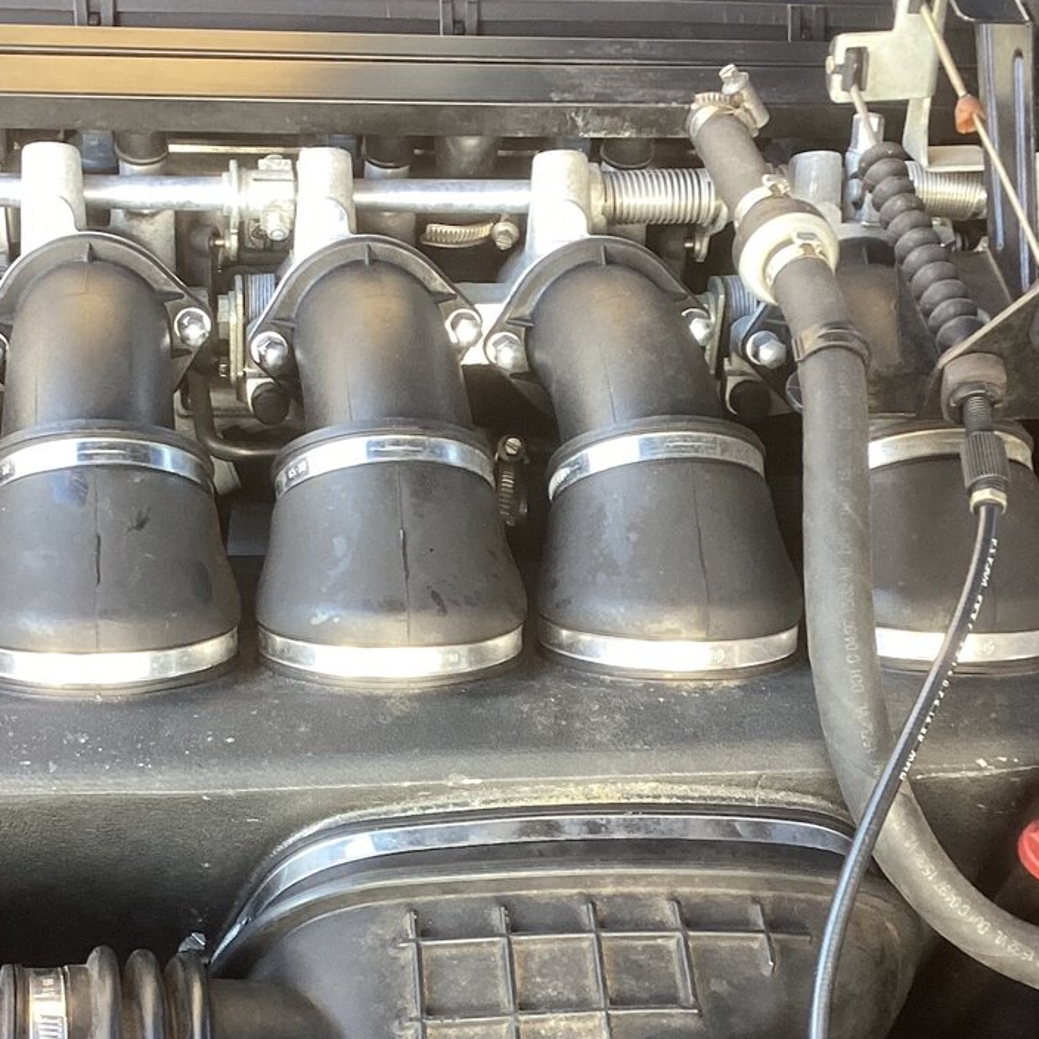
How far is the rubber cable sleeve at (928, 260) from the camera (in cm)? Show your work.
Edge pixels: (868, 148), (964, 340)
Real span ≈ 7.9 cm
Span in the image = sqrt((964 - 868)^2 + (340 - 148)^2) = 215 px
Focal length ≈ 2030 px
Depth = focal length * real span / span in the image = 2030 * 7.9 / 215 = 74.6 cm
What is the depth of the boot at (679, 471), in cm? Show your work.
Edge pixels: (634, 267), (656, 677)
Real span ≈ 15.1 cm
Span in the image = sqrt((656 - 634)^2 + (677 - 267)^2) = 411 px
Depth = focal length * real span / span in the image = 2030 * 15.1 / 411 = 74.6 cm
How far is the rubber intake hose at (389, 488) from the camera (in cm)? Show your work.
Edge pixels: (383, 237), (394, 684)
Real span ≈ 16.2 cm
Span in the image = sqrt((394 - 383)^2 + (684 - 237)^2) = 447 px
Depth = focal length * real span / span in the image = 2030 * 16.2 / 447 = 73.6 cm
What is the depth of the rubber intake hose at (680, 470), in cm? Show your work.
Edge pixels: (635, 266), (656, 676)
Real span ≈ 15.1 cm
Span in the image = sqrt((656 - 635)^2 + (676 - 266)^2) = 411 px
Depth = focal length * real span / span in the image = 2030 * 15.1 / 411 = 74.6 cm
